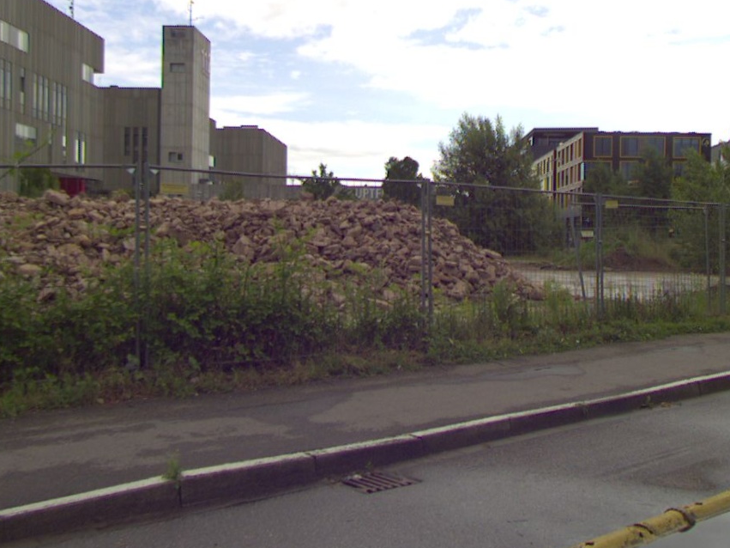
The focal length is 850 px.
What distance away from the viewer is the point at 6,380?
23.8 ft

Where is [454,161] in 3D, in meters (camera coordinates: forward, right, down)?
(53.24, 5.64, -6.83)

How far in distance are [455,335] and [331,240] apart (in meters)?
8.74

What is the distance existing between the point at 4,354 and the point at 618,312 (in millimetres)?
8540

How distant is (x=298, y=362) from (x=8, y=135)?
7790 cm

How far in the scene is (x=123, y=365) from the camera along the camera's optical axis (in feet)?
25.7

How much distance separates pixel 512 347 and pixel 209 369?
12.9 feet

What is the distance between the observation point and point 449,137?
174 feet

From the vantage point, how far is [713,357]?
34.1 feet

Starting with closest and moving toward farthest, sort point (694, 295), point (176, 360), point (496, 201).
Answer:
point (176, 360)
point (694, 295)
point (496, 201)

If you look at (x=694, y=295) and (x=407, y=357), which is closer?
(x=407, y=357)

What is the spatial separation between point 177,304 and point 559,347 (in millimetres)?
4967

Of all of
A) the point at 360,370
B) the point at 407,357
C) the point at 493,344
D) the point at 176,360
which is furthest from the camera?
the point at 493,344

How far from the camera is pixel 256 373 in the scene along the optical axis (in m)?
8.30

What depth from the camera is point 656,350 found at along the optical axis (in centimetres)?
1090

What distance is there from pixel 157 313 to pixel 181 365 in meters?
0.55

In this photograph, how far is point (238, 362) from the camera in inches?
333

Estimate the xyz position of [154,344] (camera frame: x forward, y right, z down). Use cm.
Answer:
(794, -194, 63)

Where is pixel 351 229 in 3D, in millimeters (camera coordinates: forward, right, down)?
(18814, -289, -950)

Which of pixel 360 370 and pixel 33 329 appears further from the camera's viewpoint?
pixel 360 370

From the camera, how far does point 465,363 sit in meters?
9.46

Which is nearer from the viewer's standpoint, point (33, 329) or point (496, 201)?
point (33, 329)

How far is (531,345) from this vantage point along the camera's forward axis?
10.6 metres
